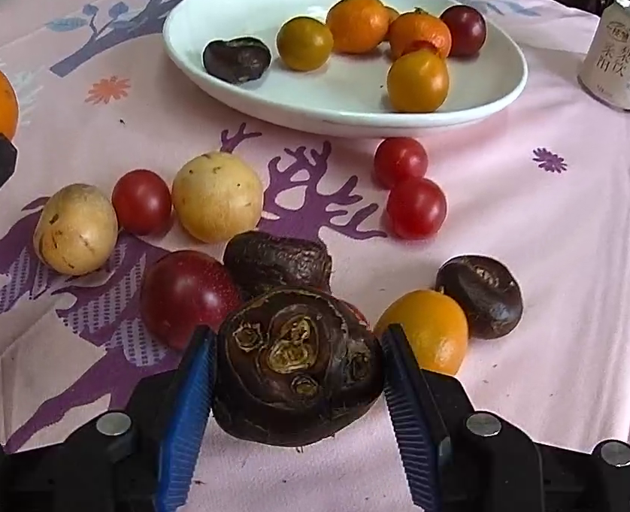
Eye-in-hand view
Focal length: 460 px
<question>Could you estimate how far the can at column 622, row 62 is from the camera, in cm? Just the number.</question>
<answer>30.2</answer>
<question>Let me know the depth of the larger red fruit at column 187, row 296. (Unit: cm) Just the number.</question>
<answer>15.9</answer>
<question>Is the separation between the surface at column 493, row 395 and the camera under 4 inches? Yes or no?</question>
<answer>no</answer>
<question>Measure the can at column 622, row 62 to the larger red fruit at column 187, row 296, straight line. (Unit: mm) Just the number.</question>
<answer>379</answer>
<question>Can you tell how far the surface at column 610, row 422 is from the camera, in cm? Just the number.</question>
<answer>16.5</answer>
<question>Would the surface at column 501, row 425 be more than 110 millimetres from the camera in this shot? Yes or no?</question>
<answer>no</answer>
